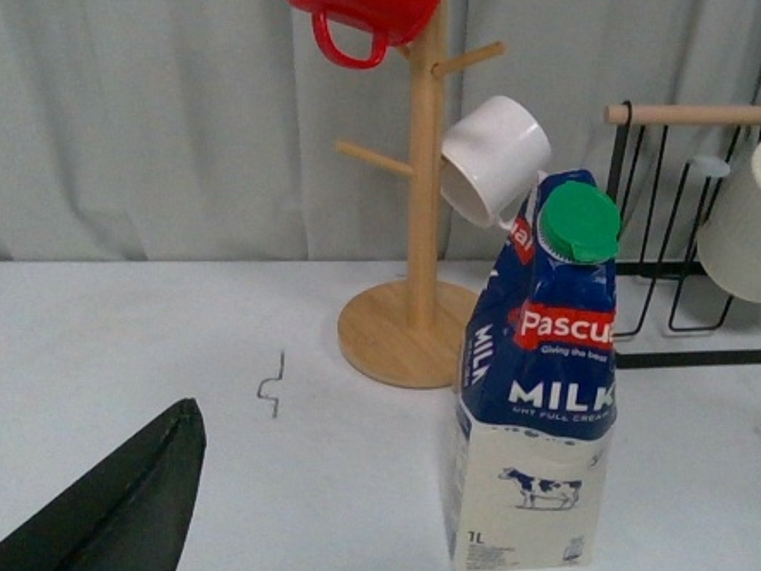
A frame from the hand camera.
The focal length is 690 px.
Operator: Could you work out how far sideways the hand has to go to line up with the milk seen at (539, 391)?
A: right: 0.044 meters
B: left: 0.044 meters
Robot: A
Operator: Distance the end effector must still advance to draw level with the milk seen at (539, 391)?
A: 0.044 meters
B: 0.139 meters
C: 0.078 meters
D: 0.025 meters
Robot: B
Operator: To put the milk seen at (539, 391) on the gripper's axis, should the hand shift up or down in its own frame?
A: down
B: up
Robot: A
